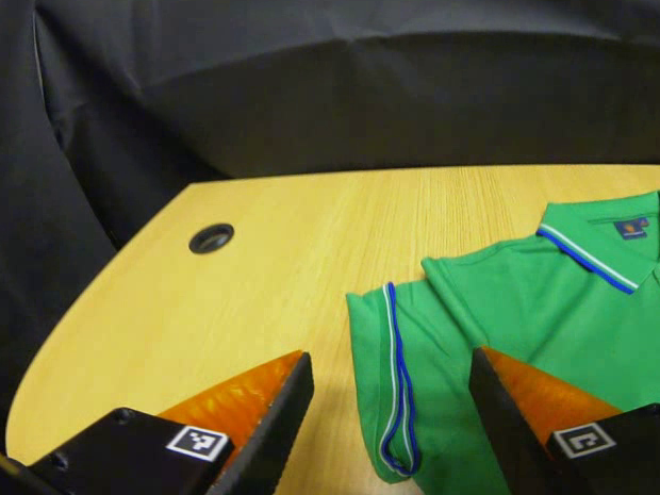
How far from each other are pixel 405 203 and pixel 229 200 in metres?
0.226

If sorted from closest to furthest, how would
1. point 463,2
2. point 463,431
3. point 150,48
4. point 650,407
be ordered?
point 650,407, point 463,431, point 463,2, point 150,48

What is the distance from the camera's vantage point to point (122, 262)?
356 millimetres

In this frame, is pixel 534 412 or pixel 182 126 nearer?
pixel 534 412

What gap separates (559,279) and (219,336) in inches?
10.08

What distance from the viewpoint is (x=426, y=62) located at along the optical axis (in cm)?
29.6

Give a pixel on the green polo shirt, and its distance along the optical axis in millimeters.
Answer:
[572, 331], 165 millimeters

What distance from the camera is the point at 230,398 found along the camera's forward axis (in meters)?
0.110

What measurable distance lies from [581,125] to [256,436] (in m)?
0.430

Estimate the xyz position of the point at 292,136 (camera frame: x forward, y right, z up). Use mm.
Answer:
(403, -51, 154)

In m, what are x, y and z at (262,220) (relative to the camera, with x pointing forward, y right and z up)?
(0.363, -0.074, 0.031)

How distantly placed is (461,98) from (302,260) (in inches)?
10.02

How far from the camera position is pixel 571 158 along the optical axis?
0.321m

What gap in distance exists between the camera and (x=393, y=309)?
21.8cm

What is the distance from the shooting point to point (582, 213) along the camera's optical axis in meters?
0.242

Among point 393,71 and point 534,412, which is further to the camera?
point 393,71

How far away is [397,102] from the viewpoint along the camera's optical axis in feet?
1.111

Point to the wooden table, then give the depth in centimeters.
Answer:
(229, 300), 27.4 centimeters

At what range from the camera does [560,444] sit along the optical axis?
0.058 m
